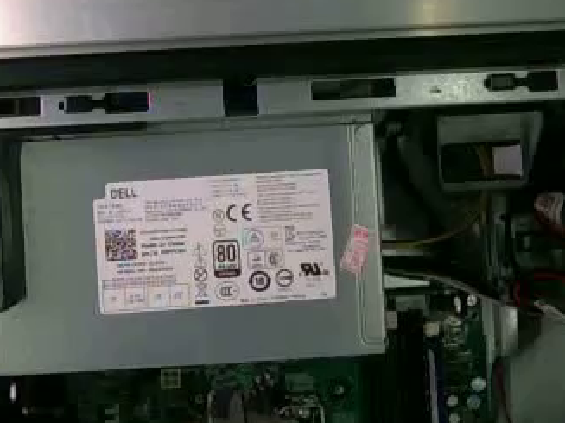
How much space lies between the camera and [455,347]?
0.384 metres

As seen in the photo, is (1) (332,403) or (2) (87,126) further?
(1) (332,403)

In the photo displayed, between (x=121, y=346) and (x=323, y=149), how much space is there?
92 millimetres

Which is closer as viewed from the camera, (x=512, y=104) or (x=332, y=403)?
(x=512, y=104)

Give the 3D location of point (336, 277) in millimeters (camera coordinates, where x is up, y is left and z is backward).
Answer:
(-21, -17, -231)

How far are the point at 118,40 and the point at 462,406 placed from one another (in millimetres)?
269

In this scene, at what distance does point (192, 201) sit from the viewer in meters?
0.223

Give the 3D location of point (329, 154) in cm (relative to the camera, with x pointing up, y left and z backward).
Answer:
(1.9, -1.5, -22.8)

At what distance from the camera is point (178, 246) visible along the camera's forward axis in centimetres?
22.3

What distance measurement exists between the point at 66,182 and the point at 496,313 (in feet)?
0.870

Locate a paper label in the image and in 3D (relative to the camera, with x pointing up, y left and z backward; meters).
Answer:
(220, 242), at (-0.010, 0.021, -0.225)

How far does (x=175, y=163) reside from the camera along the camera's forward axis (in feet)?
0.725

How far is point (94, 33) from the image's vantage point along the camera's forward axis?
36.5 cm

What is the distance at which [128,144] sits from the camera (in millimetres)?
218

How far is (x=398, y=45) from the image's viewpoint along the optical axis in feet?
0.723

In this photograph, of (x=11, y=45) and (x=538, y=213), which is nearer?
(x=538, y=213)

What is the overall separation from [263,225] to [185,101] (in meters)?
0.048

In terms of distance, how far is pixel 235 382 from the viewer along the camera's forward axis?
371 mm
